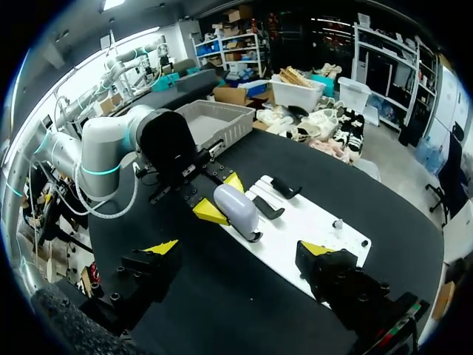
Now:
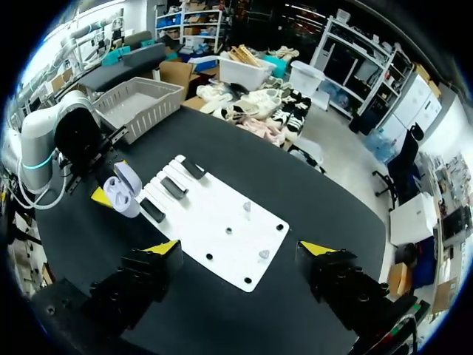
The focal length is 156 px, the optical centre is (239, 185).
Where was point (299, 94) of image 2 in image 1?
[352, 111]
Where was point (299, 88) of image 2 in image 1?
[351, 105]
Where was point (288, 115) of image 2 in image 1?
[348, 134]
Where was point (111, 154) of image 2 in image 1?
[213, 166]
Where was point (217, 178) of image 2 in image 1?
[306, 198]
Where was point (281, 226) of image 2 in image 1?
[365, 242]
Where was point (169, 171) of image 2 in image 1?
[257, 191]
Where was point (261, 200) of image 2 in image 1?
[346, 218]
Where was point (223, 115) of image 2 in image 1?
[289, 137]
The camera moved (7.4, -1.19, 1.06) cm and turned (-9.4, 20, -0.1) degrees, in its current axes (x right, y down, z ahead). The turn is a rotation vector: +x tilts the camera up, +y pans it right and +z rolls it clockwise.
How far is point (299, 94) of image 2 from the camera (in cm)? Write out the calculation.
Same point in image 1: (352, 111)
Lens distortion: too large to triangulate
Depth by eye ≈ 93.3 cm
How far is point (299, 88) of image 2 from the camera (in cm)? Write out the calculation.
Same point in image 1: (351, 105)
Lens distortion: too large to triangulate
Depth by eye ≈ 108.3 cm
